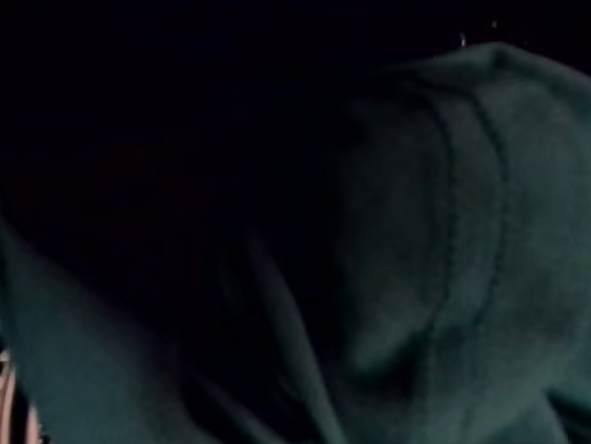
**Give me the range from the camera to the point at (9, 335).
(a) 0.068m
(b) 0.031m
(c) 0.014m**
a

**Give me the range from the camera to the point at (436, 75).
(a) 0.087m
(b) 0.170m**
a

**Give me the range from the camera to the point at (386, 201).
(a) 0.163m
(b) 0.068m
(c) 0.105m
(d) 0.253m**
b

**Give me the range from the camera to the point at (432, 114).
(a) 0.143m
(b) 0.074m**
b

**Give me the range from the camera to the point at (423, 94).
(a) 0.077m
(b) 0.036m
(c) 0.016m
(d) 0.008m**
a

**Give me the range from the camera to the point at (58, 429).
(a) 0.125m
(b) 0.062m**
b

